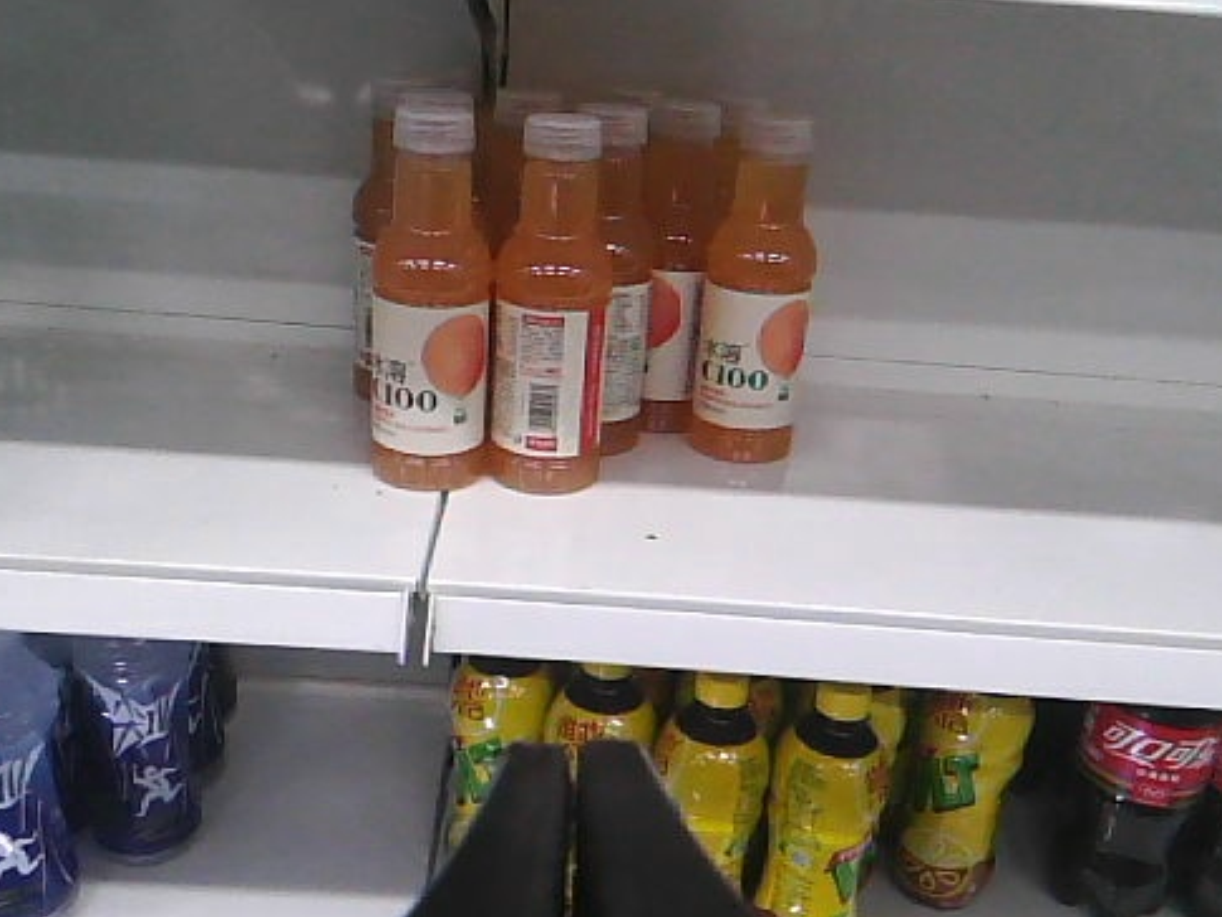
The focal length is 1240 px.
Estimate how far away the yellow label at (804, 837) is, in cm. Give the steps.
Physical span ≈ 5.5 cm
Endpoints: (770, 833), (865, 846)
Apparent span = √((865 − 770)² + (846 − 833)²) = 96 px
Depth = focal length × physical span / apparent span = 1240 × 5.5 / 96 = 71.0 cm
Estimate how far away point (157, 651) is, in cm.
78.5
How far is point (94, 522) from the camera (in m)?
0.623
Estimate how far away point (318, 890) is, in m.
0.827
